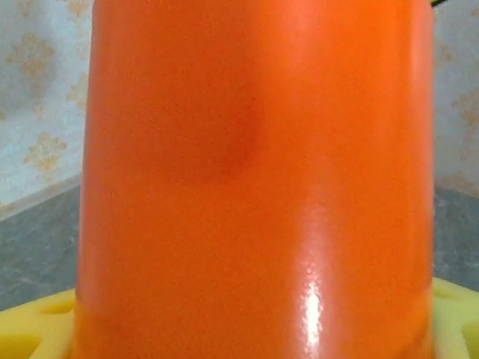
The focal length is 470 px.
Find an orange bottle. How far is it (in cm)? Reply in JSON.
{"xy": [256, 247], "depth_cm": 5.0}
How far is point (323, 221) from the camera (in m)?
0.05
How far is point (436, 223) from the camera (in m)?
0.53
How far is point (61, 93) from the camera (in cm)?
58.7
